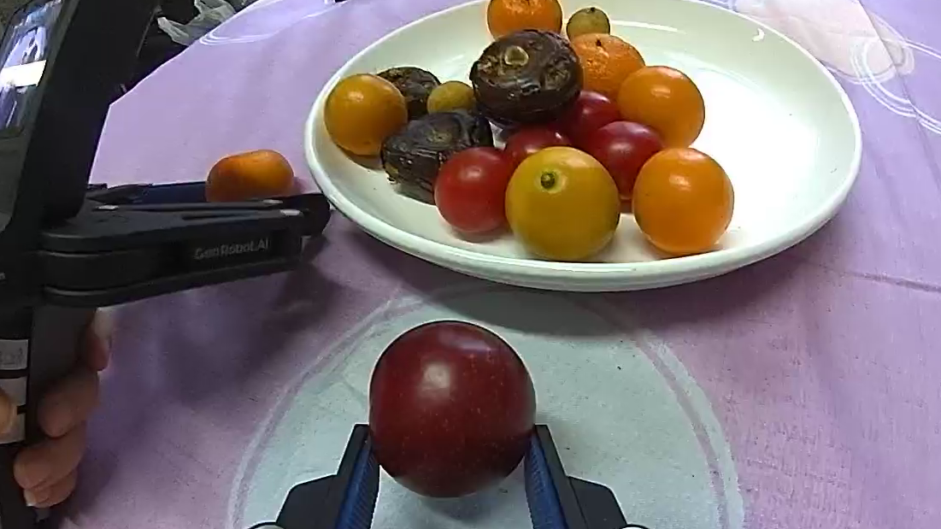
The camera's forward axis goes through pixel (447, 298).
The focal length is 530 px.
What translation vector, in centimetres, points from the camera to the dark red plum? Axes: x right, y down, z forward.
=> (0.0, 2.0, 10.1)
